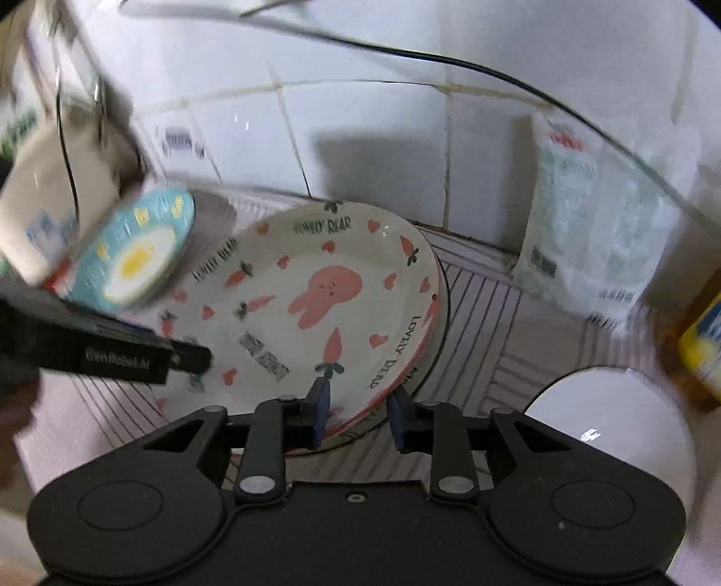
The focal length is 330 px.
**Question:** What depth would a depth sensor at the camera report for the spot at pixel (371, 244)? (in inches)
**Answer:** 8.4 inches

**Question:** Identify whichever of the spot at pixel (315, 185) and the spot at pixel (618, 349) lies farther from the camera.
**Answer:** The spot at pixel (315, 185)

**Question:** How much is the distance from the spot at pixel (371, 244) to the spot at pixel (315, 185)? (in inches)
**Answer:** 5.9 inches

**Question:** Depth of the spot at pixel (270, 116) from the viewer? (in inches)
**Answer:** 10.7 inches

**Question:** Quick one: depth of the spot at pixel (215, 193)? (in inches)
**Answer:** 14.7 inches

